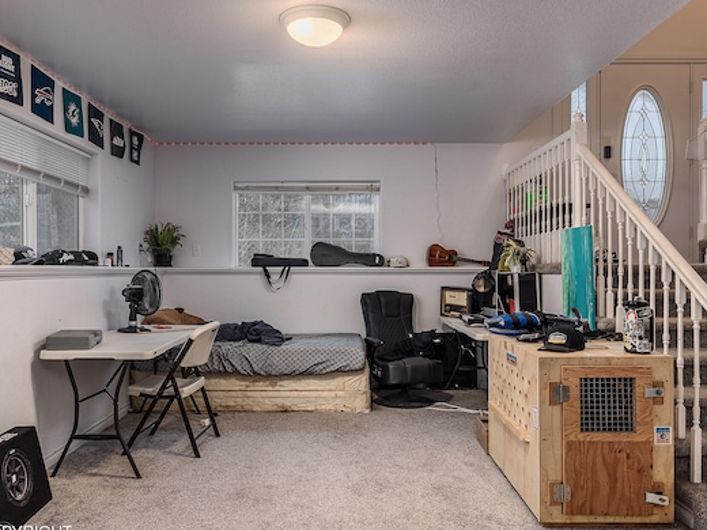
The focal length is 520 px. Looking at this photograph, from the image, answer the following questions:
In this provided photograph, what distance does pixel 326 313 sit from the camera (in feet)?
17.5

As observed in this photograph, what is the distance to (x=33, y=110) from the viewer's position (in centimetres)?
323

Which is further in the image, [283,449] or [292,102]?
[292,102]

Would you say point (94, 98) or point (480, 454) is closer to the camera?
point (480, 454)

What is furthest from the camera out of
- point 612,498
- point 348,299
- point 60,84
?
point 348,299

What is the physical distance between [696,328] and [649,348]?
9.0 inches

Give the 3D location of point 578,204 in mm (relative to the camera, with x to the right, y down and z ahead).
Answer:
(1511, -406, 3489)

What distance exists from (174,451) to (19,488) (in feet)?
3.33

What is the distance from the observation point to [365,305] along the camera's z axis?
514 cm

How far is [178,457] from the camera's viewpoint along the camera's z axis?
3264 mm

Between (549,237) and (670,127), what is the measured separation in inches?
94.2

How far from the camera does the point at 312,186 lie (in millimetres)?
5447

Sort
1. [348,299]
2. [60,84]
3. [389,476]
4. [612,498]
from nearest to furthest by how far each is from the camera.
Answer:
[612,498], [389,476], [60,84], [348,299]

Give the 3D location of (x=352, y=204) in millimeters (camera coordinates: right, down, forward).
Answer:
(-7, -640, 5516)

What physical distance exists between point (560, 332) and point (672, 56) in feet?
14.5

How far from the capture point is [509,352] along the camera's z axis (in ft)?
9.36

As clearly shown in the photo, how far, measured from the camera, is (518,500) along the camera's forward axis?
261cm

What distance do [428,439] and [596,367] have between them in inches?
60.2

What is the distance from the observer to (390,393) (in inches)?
189

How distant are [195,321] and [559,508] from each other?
3.51m

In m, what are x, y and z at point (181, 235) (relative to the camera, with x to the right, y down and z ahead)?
(-1.77, -0.30, 5.37)

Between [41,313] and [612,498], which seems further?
[41,313]

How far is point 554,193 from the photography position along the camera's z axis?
4.08 metres
